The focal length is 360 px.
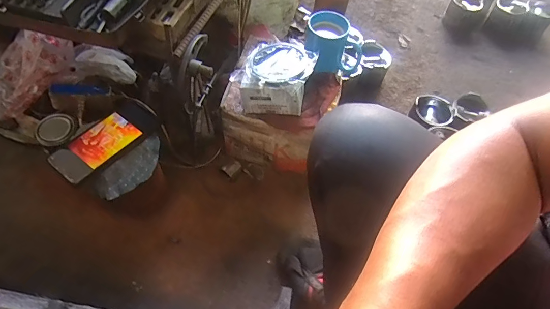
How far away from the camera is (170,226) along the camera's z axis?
2.368ft

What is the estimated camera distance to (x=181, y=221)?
72.9 centimetres

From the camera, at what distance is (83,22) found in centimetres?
49.1

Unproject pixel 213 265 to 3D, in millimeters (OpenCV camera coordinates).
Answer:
(-119, 213, 695)

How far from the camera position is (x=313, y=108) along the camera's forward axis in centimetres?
69.2

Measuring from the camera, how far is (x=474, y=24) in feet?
3.601

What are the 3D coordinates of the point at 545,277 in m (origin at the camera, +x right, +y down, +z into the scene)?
(0.248, 0.113, 0.331)

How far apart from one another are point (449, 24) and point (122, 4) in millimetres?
976

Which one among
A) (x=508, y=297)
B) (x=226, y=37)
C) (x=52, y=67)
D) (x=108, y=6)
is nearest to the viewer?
(x=508, y=297)

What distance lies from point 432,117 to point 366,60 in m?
0.226

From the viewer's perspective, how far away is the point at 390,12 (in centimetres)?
117.6

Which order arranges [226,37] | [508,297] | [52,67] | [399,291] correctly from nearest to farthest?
1. [399,291]
2. [508,297]
3. [52,67]
4. [226,37]

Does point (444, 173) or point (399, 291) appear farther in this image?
point (444, 173)

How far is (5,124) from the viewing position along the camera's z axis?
2.655 feet

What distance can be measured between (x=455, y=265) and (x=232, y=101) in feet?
1.783

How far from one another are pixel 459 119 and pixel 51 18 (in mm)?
814

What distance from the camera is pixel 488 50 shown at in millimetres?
1081

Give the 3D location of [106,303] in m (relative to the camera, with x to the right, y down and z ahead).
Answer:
(-0.295, 0.260, 0.632)

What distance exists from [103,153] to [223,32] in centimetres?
58.2

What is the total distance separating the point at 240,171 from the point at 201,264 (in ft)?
0.693

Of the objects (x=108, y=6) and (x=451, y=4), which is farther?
(x=451, y=4)

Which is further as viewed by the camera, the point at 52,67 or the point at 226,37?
the point at 226,37

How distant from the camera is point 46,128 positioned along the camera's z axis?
646 millimetres
